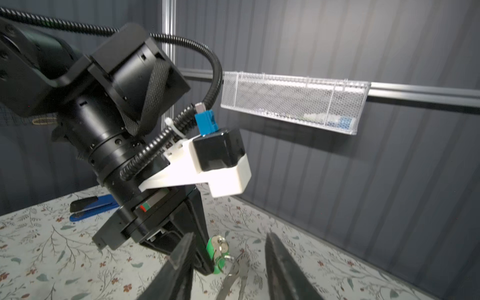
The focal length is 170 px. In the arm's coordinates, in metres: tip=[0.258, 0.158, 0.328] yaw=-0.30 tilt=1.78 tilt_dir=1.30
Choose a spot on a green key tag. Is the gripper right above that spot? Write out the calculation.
Green key tag: at (217, 246)
Spot straight below the gripper: below the image
Gap right in the image: about -0.003 m
Gap up in the image: about 0.060 m
Image right, in the arm's axes = (cos(yaw), sin(yaw)) = (cos(-0.30), sin(-0.30)) = (0.955, -0.296)
Image up, in the arm's axes = (-sin(yaw), cos(yaw)) = (0.296, 0.955)
Move = gap right * image right + gap up * image up = -0.003 * (0.955, -0.296) + 0.060 * (0.296, 0.955) = (0.015, 0.058) m
Goal = tip + move = (0.258, 0.158) + (0.015, 0.058) = (0.273, 0.216) m
Distance to move = sqrt(0.015^2 + 0.058^2) = 0.060 m
Lined up (within 0.02 m)? 0.060 >= 0.02, so no
